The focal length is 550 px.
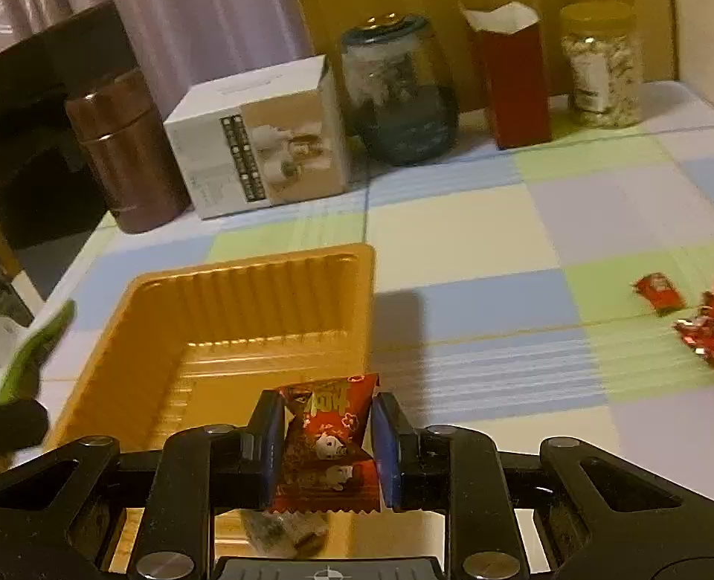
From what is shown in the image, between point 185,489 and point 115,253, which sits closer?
point 185,489

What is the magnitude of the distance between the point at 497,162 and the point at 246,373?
14.35 inches

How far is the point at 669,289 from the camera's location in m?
0.371

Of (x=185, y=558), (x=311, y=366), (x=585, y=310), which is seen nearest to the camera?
(x=185, y=558)

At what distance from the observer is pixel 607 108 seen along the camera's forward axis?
1.928 feet

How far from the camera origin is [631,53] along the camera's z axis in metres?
0.548

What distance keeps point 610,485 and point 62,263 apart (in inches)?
44.25

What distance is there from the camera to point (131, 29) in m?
1.456

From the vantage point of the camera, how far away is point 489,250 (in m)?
0.486

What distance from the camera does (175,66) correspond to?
1.526m

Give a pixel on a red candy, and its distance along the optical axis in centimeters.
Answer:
(326, 427), 13.4 centimeters

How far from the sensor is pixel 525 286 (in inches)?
17.19

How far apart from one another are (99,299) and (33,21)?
52.88 inches

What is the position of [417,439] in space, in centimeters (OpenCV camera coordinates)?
(1.2, 2.8, 10.3)

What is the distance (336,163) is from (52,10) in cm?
134.9

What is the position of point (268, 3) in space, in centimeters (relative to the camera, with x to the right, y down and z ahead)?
(-24.0, -79.7, 138.7)

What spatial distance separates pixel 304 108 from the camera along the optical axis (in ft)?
1.882

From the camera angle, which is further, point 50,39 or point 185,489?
point 50,39
